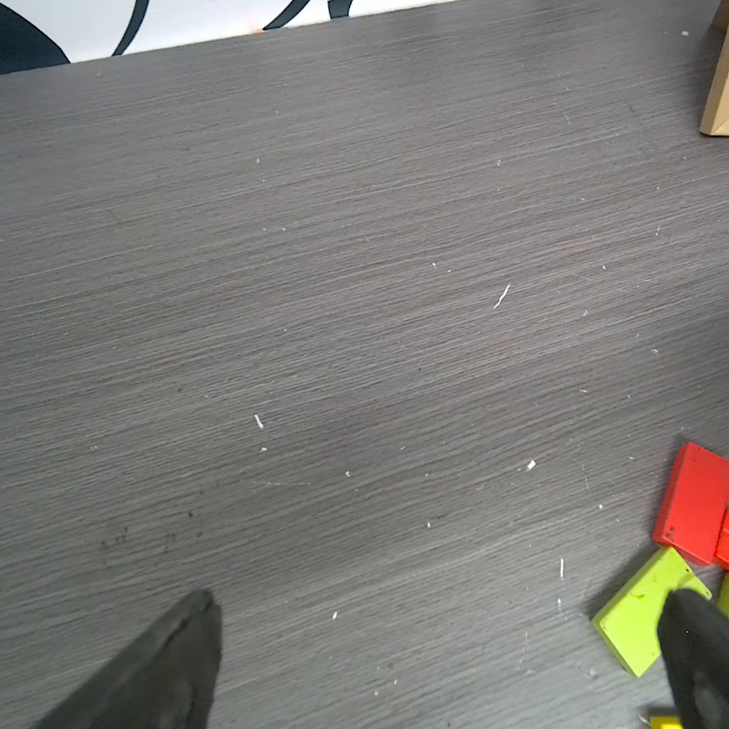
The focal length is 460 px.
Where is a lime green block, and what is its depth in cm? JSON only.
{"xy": [628, 619], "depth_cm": 24.3}
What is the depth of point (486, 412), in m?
0.302
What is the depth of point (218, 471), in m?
0.285
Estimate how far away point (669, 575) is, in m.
0.251
